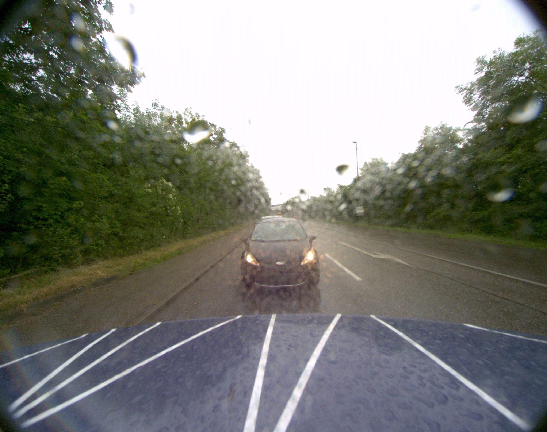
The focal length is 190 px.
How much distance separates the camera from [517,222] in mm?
9356

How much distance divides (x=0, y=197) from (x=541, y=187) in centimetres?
1671

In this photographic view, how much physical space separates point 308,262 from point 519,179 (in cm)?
1149

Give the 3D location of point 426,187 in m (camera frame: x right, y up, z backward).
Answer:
(11.22, 2.25, -14.16)

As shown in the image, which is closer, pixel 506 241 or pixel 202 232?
pixel 506 241

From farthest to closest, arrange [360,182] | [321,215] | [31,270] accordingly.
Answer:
[321,215] → [360,182] → [31,270]

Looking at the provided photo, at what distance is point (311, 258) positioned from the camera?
156 inches

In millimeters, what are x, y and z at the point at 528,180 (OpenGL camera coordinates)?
(10284, 1530, -7789)

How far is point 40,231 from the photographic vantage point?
180 inches

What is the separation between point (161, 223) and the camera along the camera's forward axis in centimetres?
900

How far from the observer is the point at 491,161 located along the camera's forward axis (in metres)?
8.69

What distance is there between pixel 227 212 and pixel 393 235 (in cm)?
1490

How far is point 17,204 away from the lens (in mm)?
4025

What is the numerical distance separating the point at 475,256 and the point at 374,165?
14.7 metres

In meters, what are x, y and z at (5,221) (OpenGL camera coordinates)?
(-6.06, -0.08, -4.32)

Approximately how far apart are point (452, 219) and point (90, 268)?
63.1ft

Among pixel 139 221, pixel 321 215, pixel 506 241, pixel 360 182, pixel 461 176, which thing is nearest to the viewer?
pixel 139 221

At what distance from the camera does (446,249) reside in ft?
26.1

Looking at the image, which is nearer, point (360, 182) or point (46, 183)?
point (46, 183)

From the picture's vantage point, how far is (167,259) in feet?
24.3

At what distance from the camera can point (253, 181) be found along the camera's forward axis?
123 feet

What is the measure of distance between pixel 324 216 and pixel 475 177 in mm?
30368

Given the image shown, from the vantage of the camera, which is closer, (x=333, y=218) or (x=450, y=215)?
(x=450, y=215)
